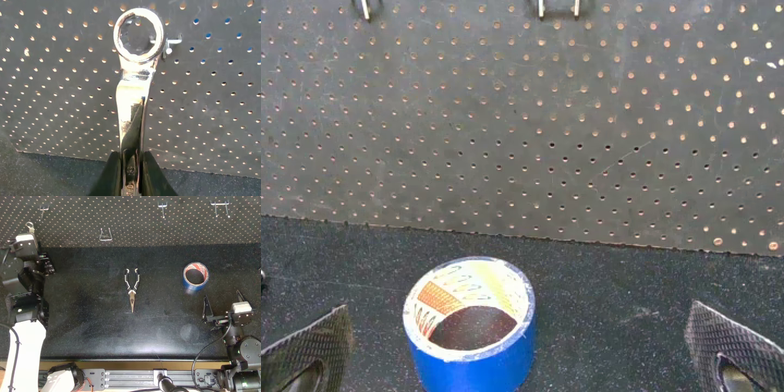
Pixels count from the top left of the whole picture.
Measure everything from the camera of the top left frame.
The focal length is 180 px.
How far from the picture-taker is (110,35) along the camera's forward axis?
17.4 centimetres

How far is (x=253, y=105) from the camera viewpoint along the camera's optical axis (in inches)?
7.92

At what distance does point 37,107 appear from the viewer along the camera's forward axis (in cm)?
25.9

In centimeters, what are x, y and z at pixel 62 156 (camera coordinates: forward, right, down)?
(34.1, -13.3, 11.6)

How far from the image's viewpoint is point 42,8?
0.167 meters

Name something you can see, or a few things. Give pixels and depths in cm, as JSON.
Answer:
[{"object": "small metal hook", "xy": [172, 42], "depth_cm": 16.9}, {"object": "pegboard", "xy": [38, 81], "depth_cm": 22.7}, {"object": "steel combination wrench", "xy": [131, 103], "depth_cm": 7.8}]

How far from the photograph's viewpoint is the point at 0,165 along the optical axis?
33.7 cm

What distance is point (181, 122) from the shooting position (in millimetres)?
235

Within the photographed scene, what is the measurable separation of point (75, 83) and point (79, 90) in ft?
0.033

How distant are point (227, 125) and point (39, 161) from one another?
13.15 inches

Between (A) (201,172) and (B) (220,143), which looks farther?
(A) (201,172)

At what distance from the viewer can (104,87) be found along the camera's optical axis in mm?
217

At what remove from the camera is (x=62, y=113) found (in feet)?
0.850

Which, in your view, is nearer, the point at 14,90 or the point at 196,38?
the point at 196,38

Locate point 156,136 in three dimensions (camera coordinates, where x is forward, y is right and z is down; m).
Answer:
(0.260, 0.039, 0.057)

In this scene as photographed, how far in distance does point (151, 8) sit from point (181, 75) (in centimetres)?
7.5

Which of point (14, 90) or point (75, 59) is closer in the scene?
point (75, 59)

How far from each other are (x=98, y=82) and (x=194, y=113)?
12.5 cm
